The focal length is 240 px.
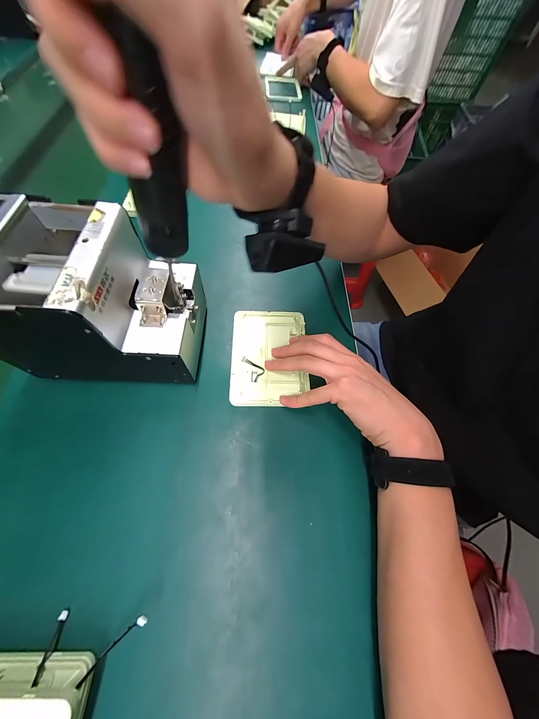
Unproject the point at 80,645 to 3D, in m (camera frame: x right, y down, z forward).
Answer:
(-0.155, 0.234, 0.195)

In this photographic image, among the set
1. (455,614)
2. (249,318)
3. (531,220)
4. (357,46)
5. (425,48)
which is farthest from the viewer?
(357,46)

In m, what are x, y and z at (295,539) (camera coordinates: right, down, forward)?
(0.026, 0.180, 0.239)

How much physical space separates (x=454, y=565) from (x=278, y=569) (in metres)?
0.146

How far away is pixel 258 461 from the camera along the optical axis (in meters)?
0.267

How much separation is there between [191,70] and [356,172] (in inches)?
36.34

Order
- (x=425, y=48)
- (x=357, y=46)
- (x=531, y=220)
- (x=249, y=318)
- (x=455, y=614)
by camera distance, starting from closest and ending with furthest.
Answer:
(x=455, y=614), (x=531, y=220), (x=249, y=318), (x=425, y=48), (x=357, y=46)

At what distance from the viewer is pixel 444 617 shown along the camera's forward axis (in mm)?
166

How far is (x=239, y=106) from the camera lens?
0.361ft

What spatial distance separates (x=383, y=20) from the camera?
50.7 centimetres

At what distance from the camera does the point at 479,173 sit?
0.218 metres

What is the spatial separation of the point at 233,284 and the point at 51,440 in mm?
303

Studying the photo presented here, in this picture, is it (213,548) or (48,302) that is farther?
(213,548)

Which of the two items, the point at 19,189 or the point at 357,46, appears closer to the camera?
the point at 19,189

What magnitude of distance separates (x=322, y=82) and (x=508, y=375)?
2.791 feet

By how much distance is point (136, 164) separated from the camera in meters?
0.124

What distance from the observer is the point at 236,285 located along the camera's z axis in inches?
14.72

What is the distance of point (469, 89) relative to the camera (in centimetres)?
139.7

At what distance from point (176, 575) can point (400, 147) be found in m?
1.139

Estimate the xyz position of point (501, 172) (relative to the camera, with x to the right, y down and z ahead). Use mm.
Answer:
(202, -164, 209)

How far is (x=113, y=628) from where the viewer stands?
0.661ft

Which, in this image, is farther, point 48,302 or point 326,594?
point 326,594

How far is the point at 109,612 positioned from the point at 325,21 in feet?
4.798
